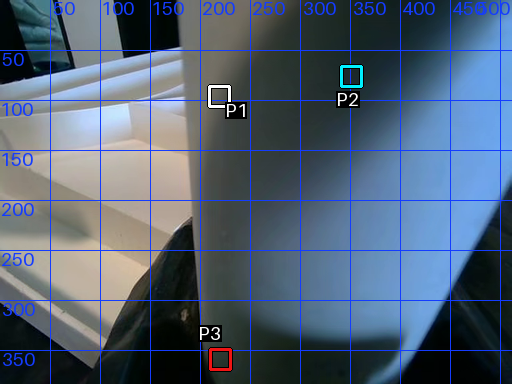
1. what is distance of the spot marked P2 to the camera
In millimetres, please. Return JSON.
{"result_mm": 49}
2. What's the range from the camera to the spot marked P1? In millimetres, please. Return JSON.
{"result_mm": 59}
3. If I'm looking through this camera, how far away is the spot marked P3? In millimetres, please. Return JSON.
{"result_mm": 62}
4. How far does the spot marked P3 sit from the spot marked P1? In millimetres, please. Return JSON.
{"result_mm": 50}
